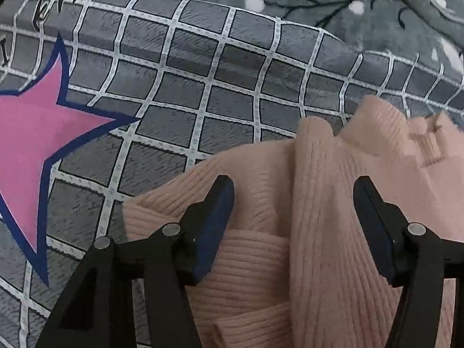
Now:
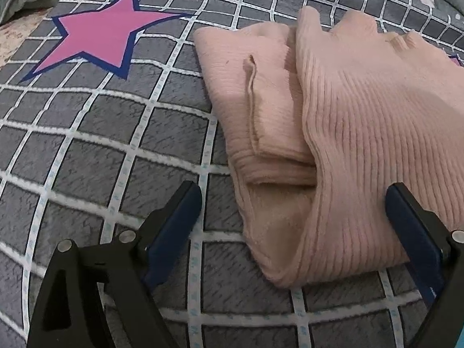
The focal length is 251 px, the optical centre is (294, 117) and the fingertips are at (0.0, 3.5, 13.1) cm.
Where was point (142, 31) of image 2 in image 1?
[58, 163]
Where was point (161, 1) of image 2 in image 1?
[97, 80]
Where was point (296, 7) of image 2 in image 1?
[291, 87]
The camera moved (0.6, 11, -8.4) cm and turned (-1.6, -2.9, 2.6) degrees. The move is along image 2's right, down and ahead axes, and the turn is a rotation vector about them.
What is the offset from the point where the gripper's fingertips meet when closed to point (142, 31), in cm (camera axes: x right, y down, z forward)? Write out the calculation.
Match in image 1: (58, 163)
Lens distortion: too large to triangulate
Estimated depth ~ 18.9 cm
Right of the camera ~ -13.8 cm
Down from the camera ~ -7.9 cm
Offset = (right, down, depth) - fingertips = (-13.8, -7.9, 18.9) - (0.0, 3.5, 13.1) = (-13.8, -11.4, 5.8) cm
If I closed now, would that point be between the fingertips? no
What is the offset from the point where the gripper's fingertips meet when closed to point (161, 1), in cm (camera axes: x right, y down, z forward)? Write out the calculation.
Match in image 1: (97, 80)
Lens distortion: too large to triangulate
Estimated depth ~ 24.2 cm
Right of the camera ~ -15.6 cm
Down from the camera ~ -13.6 cm
Offset = (right, down, depth) - fingertips = (-15.6, -13.6, 24.2) - (0.0, 3.5, 13.1) = (-15.6, -17.1, 11.1) cm
If I closed now, would that point be between the fingertips? no
